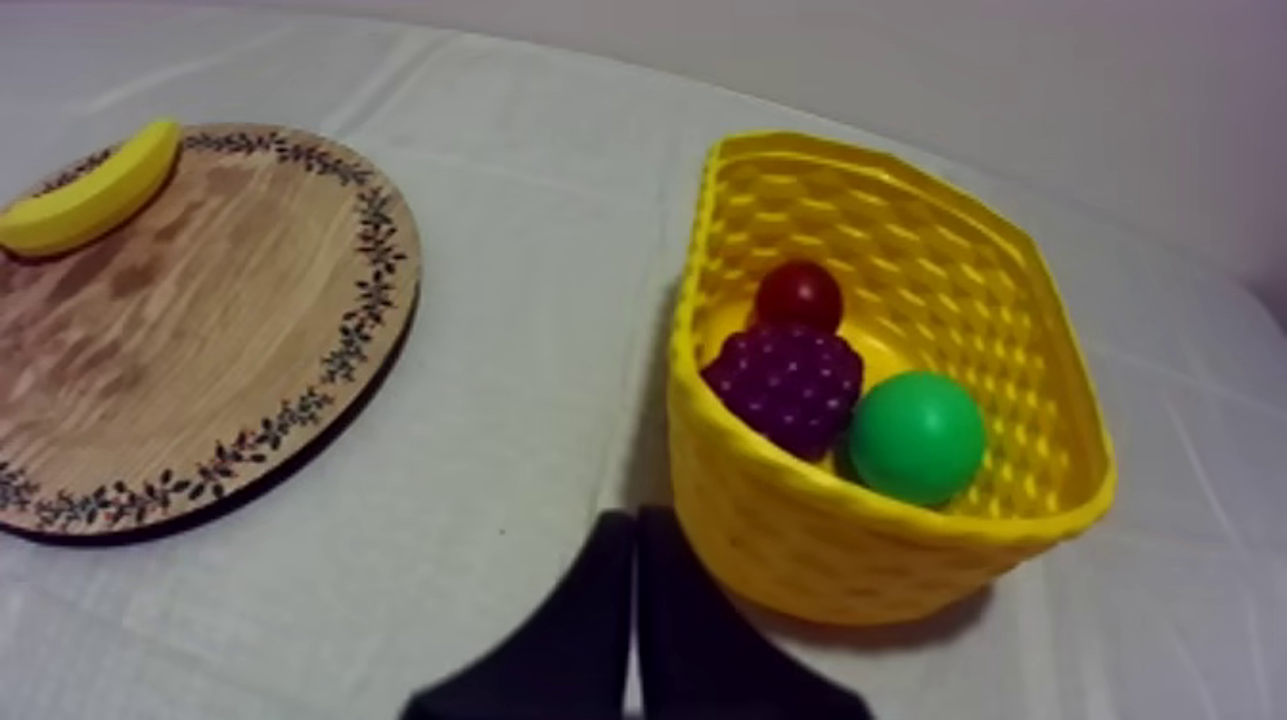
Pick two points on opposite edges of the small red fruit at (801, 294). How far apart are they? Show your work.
Actual size: about 4.4 cm
Endpoints: (758, 291), (842, 298)
Apparent size = sqrt((842 - 758)^2 + (298 - 291)^2) = 84 px
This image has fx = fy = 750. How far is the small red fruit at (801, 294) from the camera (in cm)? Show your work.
Depth = focal length * actual size / apparent size = 750 * 4.4 / 84 = 39.3 cm
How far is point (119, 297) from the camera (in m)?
0.320
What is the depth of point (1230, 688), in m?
0.302
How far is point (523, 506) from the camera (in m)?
0.303
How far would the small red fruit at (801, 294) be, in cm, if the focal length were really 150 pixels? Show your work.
Depth = focal length * actual size / apparent size = 150 * 4.4 / 84 = 7.9 cm
